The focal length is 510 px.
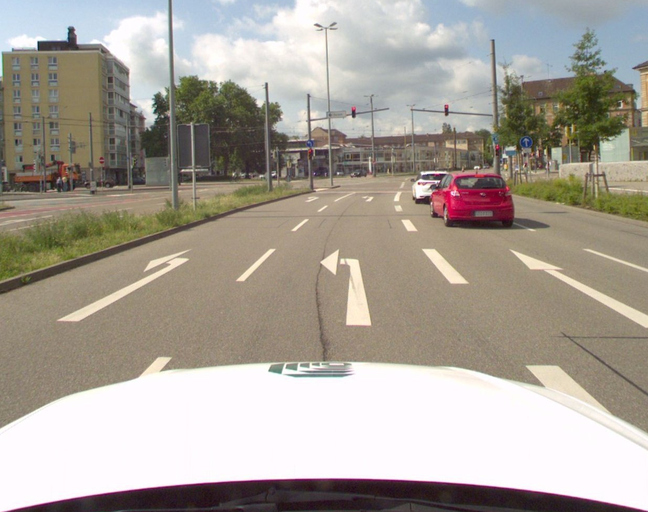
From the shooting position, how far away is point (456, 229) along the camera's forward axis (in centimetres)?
1309

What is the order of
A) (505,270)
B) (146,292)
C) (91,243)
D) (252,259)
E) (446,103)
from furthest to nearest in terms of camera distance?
1. (446,103)
2. (91,243)
3. (252,259)
4. (505,270)
5. (146,292)

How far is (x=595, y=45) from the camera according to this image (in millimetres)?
17667

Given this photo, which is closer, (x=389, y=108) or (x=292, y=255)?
(x=292, y=255)

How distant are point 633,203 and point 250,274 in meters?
12.4

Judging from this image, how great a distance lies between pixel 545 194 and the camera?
22034 millimetres

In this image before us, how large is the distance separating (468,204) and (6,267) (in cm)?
1020

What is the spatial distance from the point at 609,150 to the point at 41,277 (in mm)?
50371

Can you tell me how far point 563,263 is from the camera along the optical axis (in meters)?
8.42

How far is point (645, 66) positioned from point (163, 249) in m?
57.5

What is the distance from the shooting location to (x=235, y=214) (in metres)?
17.7

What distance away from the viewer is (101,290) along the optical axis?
21.6 ft

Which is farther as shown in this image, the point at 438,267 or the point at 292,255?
the point at 292,255

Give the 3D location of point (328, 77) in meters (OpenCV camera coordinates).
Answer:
(0.36, -15.89, 44.08)

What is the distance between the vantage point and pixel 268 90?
31.6m

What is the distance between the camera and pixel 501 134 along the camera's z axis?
99.8ft

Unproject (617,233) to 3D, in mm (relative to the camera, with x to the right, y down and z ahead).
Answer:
(6712, -572, 12098)

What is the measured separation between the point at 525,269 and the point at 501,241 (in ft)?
10.4

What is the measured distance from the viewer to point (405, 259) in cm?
882

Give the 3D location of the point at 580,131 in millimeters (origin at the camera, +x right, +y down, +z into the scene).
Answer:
(9112, -4392, 18074)

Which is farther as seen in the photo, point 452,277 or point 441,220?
point 441,220

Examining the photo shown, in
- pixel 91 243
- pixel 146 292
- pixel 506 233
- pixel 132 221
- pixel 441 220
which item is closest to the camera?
pixel 146 292

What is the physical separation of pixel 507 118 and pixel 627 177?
13.2m
